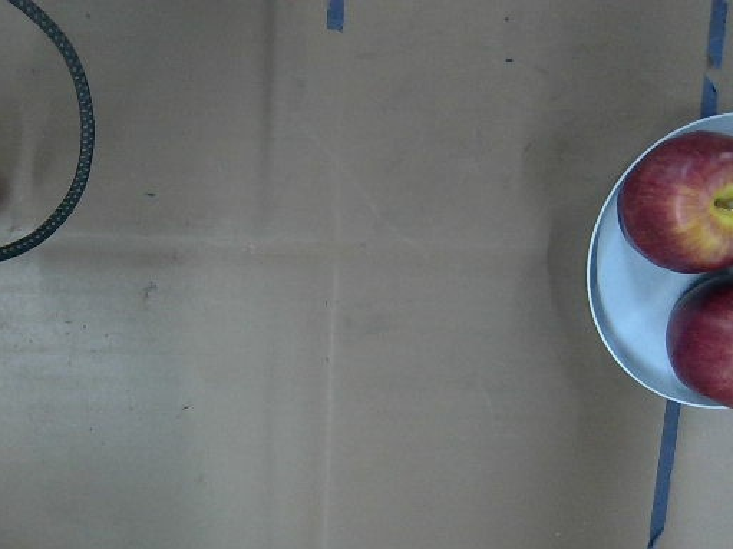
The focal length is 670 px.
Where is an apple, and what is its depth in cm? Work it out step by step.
Pixel: (687, 197)
Edges: (687, 134), (687, 273)
Size in the image = 273 - 134 = 139 px
Real size ≈ 7.6 cm
Distance from the camera = focal length · real size / size in the image = 670 · 7.6 / 139 = 36.6 cm
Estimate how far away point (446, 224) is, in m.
0.428
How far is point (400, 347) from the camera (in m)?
0.442
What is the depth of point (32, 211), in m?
0.428
